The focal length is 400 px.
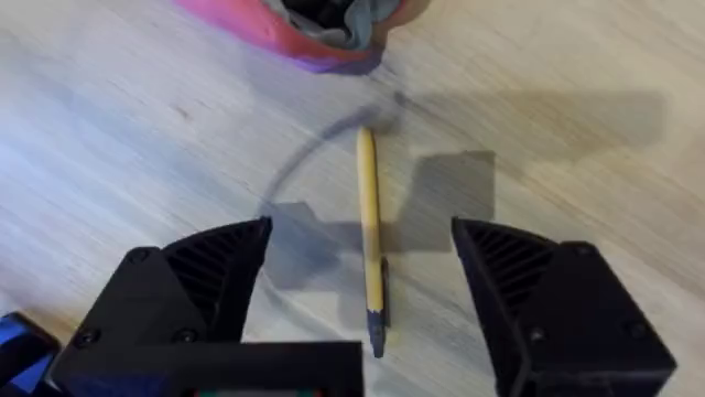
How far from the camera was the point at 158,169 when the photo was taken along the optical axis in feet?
0.85

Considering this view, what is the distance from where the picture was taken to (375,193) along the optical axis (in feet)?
0.78

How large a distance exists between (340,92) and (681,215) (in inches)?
8.03

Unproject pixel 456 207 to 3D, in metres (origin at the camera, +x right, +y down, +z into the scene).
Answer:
(0.059, 0.009, 0.240)

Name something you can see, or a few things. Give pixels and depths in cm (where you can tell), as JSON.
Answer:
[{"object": "bag", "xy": [320, 27]}, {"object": "tan pen", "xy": [370, 243], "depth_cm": 24.3}]

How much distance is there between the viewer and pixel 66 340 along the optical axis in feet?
0.96

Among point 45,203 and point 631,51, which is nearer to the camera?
point 631,51

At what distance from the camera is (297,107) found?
23.9 cm

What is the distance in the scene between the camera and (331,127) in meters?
0.24

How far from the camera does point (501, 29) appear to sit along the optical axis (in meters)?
0.22

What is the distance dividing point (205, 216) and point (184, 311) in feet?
0.50

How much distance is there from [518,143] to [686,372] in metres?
0.17

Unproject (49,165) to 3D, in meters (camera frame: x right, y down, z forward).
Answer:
(-0.205, -0.018, 0.268)

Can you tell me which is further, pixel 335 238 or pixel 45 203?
pixel 45 203

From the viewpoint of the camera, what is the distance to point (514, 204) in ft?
0.77

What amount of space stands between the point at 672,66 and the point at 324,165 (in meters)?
0.20

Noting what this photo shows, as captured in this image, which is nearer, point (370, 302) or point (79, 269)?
point (370, 302)

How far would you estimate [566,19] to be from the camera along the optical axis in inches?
8.36
